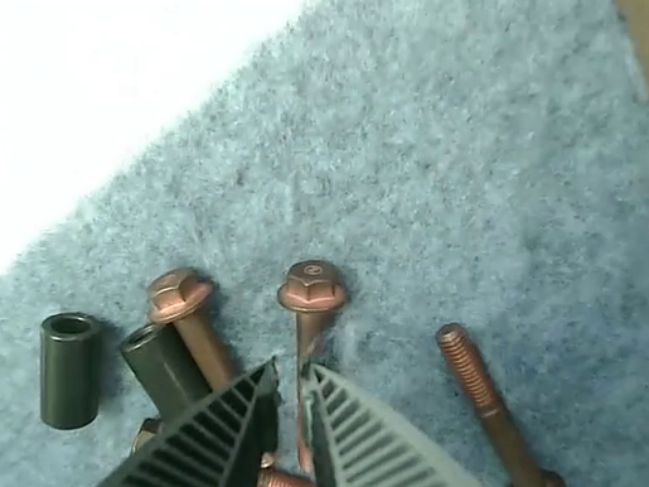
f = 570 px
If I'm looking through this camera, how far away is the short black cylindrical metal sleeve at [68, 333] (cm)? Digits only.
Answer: 18.5
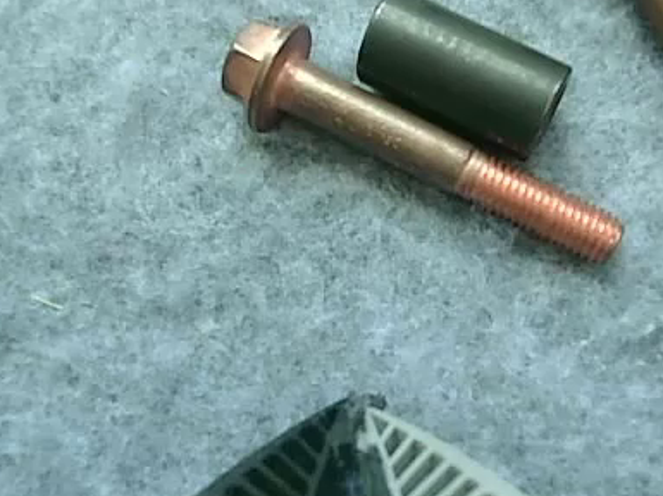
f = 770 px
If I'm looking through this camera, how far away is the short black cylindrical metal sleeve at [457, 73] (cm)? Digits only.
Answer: 13.2
